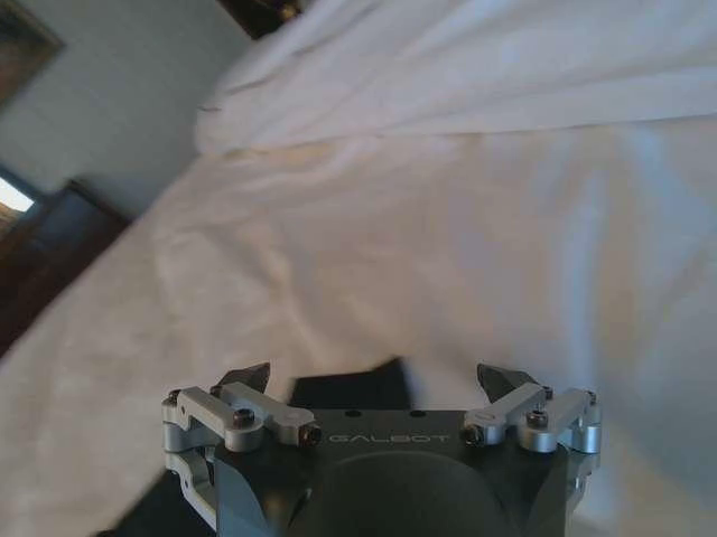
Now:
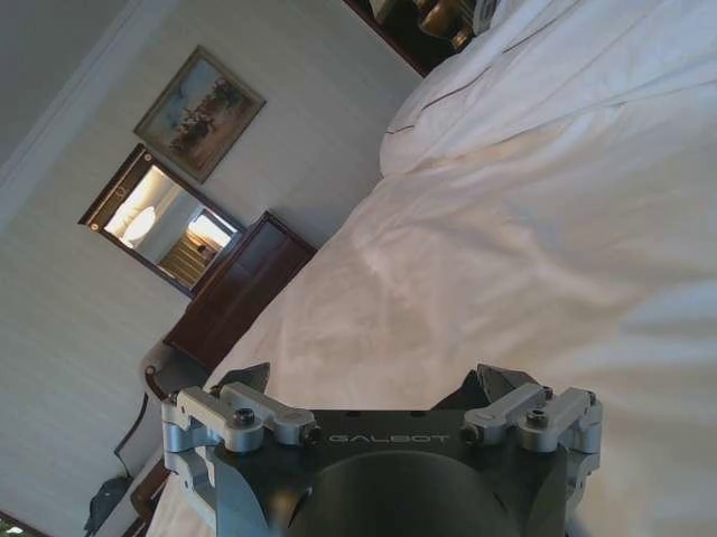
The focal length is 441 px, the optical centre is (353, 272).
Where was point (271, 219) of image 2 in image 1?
[78, 189]
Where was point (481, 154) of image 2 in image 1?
[277, 155]
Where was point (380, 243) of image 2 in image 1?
[170, 244]
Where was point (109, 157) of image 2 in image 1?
out of view
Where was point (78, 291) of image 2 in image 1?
out of view
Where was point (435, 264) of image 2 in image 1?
[210, 281]
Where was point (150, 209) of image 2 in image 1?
out of view
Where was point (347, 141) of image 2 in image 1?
[172, 104]
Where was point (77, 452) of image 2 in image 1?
out of view
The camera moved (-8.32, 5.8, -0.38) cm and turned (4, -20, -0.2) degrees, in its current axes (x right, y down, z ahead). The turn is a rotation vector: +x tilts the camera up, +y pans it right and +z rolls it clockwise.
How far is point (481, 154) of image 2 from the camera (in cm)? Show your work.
In image 1: (277, 155)
Lens distortion: small
Corrected for the turn = (277, 155) rotated by (-4, 20, 0.2) degrees = (433, 188)
Parallax in x = 433 − 481 = -48 px
Pixels from centre = 433 − 353 = 80 px
Depth = (focal length × move right − pixels from centre × move ahead) / parallax = (441 × (-8.32) − 80 × (-0.38)) / (-48) = (-3669.12 − (-30.4)) / (-48) = -3638.72 / (-48) = 75.8 cm
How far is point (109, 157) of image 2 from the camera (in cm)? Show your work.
In image 1: out of view, so can't triangulate
Depth by eye ≈ 314.2 cm
